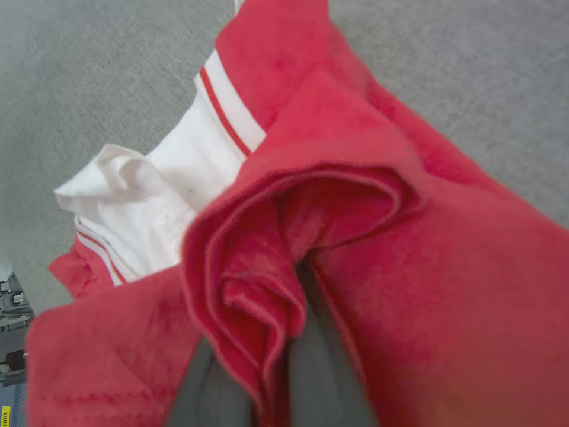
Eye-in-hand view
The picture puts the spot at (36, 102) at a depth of 7.0 in.
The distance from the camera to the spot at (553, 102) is 4.1 in.
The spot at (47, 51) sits 7.3 in from the camera.
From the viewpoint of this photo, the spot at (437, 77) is 4.5 in away.
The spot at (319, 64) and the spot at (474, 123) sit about 2.4 in from each other.
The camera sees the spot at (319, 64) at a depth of 3.7 in.
